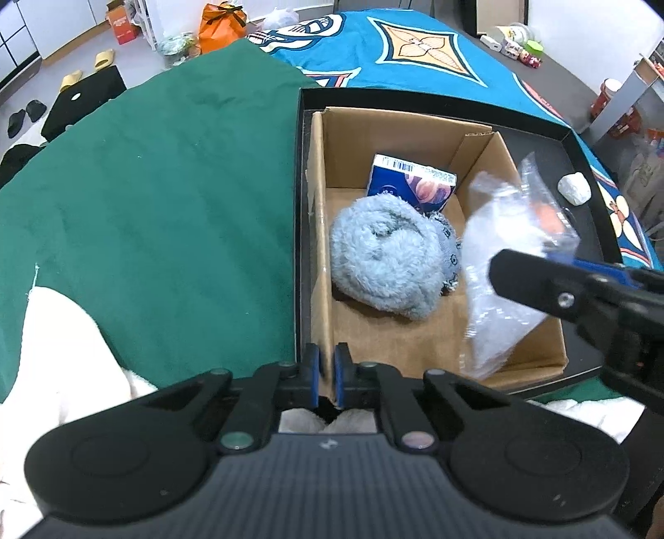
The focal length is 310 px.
What's the camera's distance to the fluffy light-blue plush located at (386,256), in inches? A rough figure will do. Answer in a sentence. The fluffy light-blue plush located at (386,256) sits 8 inches from the camera.
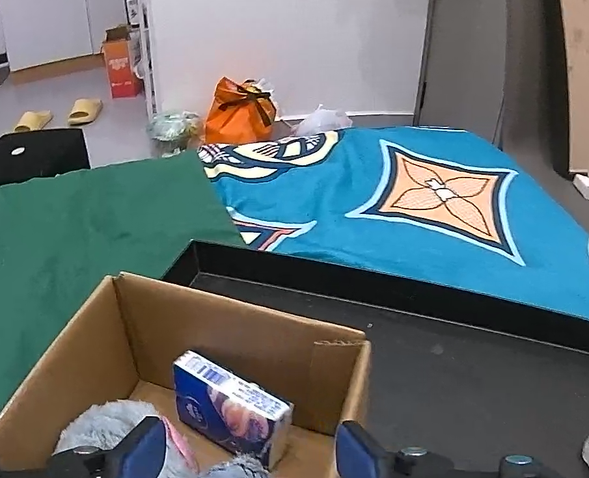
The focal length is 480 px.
What's the camera's distance to the spot at (573,125), in inches? A rough figure will do. Answer in a sentence. The spot at (573,125) sits 26 inches from the camera.
